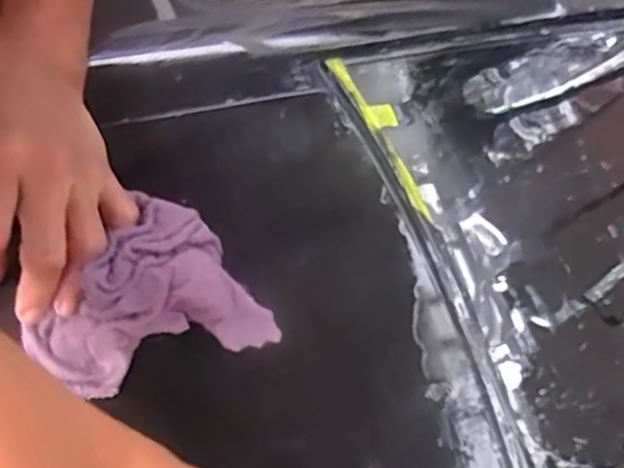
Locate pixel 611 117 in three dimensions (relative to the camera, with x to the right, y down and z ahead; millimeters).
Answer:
(240, -93, 572)

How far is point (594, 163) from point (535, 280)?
12.1cm

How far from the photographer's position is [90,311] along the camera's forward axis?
0.39 m

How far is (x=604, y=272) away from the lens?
510 millimetres

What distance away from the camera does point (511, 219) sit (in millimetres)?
499

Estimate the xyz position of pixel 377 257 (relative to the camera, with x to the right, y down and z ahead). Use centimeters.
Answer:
(4.3, 1.5, 46.5)

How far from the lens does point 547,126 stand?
543mm

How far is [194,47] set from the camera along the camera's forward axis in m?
0.50

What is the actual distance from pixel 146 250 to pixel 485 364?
0.23 metres

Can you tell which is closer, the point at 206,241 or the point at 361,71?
the point at 206,241

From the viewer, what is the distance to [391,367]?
444 millimetres

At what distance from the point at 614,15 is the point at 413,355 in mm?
379

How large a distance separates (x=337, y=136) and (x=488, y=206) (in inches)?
4.58

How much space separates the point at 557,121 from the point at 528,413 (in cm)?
23.1

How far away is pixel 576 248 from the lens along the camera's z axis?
512 millimetres

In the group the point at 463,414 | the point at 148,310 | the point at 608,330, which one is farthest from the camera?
the point at 608,330

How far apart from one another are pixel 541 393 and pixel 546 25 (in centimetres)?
30.5

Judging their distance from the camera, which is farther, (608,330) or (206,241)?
(608,330)

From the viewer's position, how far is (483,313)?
1.527ft

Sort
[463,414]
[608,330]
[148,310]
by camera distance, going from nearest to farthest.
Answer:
1. [148,310]
2. [463,414]
3. [608,330]

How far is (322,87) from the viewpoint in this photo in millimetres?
502

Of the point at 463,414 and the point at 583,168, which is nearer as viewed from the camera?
the point at 463,414

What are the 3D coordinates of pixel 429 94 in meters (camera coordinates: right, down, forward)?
(0.086, -0.102, 0.520)
